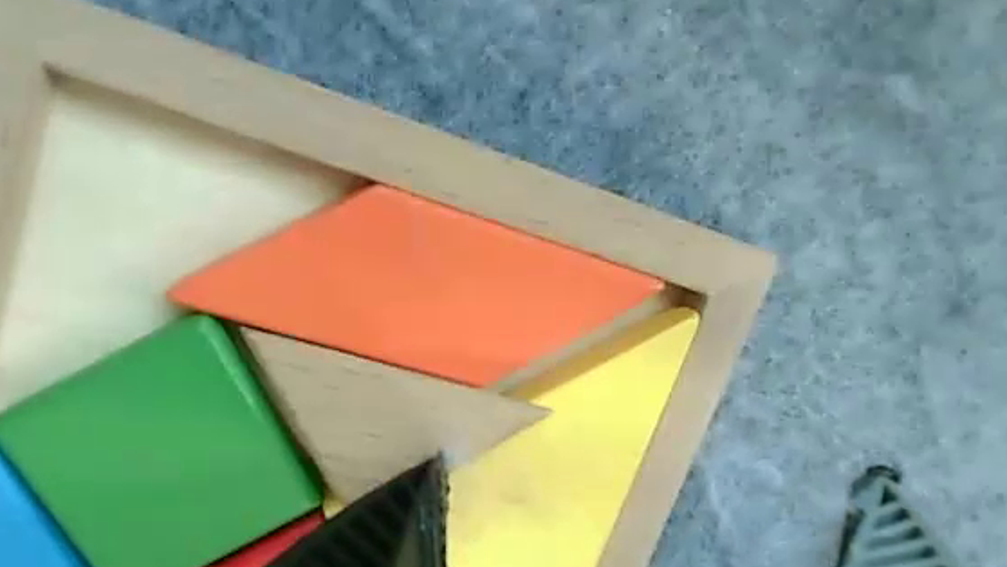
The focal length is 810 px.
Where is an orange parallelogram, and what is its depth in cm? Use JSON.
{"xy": [417, 282], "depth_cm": 12.2}
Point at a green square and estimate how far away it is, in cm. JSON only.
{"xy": [154, 454], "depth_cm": 12.2}
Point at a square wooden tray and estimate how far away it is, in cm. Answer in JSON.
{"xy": [435, 145], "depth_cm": 11.6}
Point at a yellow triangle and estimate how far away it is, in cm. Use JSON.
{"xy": [551, 528], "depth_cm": 13.7}
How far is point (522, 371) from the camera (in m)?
0.132
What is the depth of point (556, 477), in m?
0.135
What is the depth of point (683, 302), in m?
0.135
